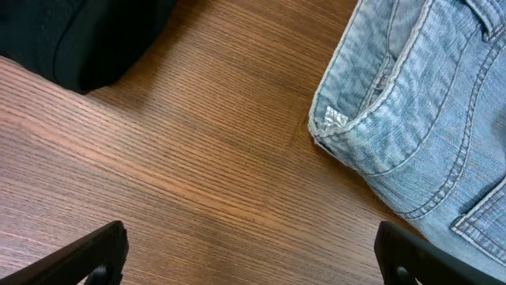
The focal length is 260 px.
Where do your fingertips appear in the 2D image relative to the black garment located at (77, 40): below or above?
Below
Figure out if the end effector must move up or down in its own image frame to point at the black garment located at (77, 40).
Up
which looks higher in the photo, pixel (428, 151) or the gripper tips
Pixel (428, 151)
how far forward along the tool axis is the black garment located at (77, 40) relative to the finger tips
54 millimetres
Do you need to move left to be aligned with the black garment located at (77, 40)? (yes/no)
Yes
